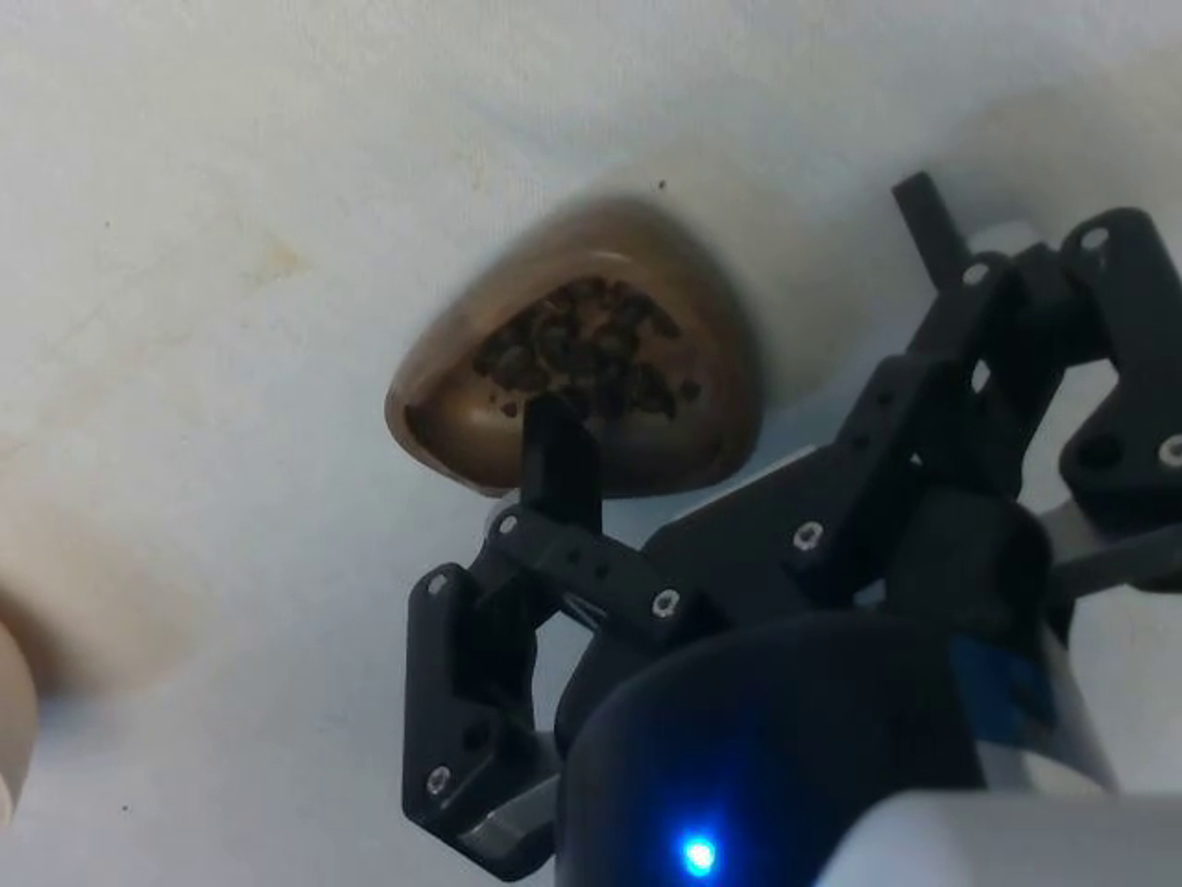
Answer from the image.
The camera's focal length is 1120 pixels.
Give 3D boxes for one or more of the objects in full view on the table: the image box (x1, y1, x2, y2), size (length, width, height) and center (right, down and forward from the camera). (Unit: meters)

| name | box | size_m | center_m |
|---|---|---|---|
| brown ceramic bowl | [386, 200, 761, 497] | [0.087, 0.074, 0.023] | [-0.004, -0.014, 0.275] |

